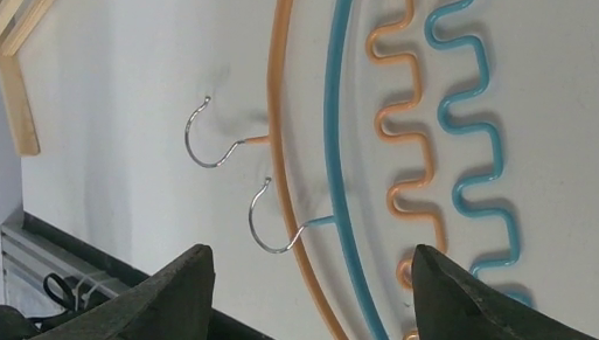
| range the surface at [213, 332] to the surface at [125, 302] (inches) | 14.9 |
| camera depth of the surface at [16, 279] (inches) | 28.5 |
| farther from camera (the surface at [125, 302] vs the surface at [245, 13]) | surface at [245, 13] |
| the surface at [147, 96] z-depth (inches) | 18.9 |
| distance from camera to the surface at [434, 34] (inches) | 11.3 |
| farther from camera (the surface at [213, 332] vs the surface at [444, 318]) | surface at [213, 332] |
